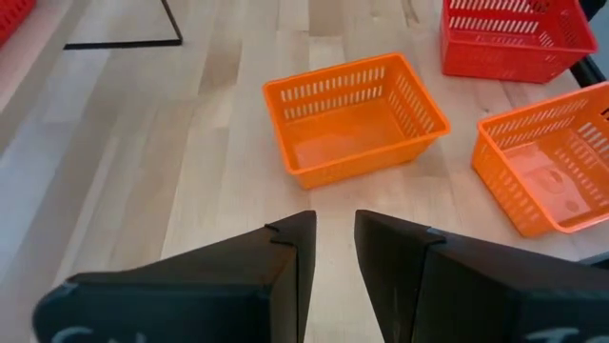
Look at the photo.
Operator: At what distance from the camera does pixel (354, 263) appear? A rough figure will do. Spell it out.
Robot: Twenty-eight centimetres
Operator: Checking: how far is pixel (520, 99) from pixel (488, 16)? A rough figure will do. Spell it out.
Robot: Thirteen centimetres
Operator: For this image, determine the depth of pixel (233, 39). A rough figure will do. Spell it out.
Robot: Forty-five centimetres
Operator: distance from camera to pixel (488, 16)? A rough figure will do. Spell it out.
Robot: Forty-two centimetres
